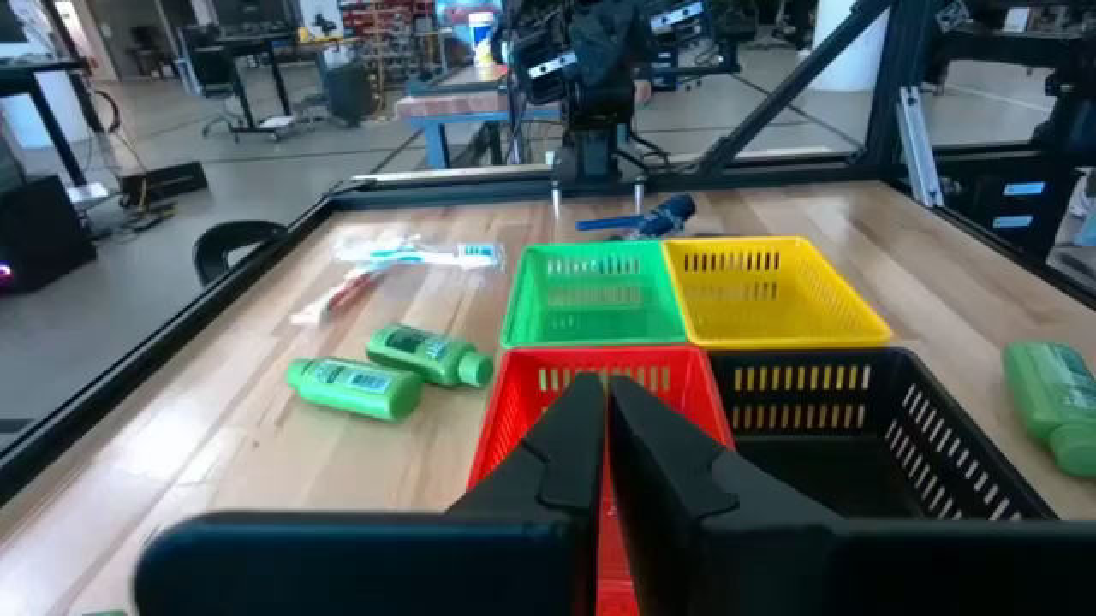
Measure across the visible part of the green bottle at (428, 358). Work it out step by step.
True size ~ 3.3 cm
Endpoints: (424, 379), (435, 334)
Apparent size = sqrt((435 - 424)**2 + (379 - 334)**2) = 46 px
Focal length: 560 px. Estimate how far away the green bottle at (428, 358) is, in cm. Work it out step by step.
Depth = focal length * true size / apparent size = 560 * 3.3 / 46 = 40.2 cm
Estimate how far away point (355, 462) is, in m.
0.335
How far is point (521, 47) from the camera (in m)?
0.540
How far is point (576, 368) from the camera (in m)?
0.321
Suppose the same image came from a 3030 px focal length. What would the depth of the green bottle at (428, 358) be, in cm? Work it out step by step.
Depth = focal length * true size / apparent size = 3030 * 3.3 / 46 = 217.4 cm
